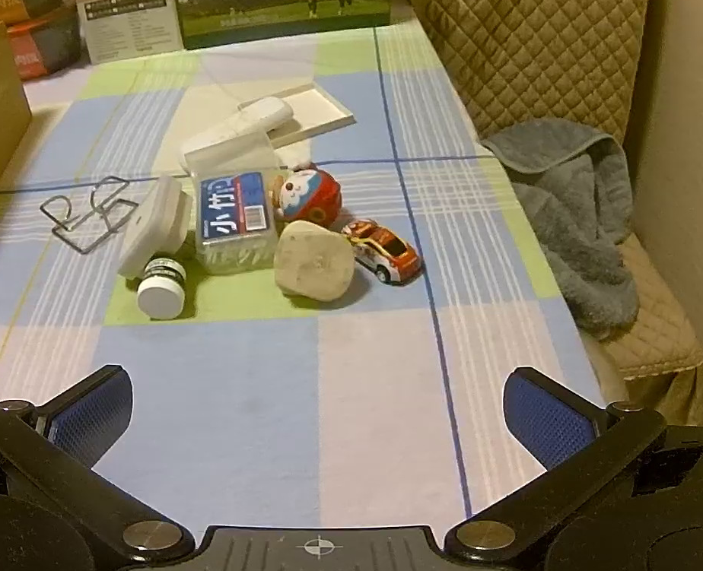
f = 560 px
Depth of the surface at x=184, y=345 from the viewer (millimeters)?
Roughly 353 mm
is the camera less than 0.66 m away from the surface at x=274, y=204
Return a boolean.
True
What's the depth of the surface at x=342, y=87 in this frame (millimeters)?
Roughly 584 mm
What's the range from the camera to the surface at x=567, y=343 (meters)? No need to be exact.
Roughly 0.34 m
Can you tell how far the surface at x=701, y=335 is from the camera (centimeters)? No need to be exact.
Roughly 84 cm
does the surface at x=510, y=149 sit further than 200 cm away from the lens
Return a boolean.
False
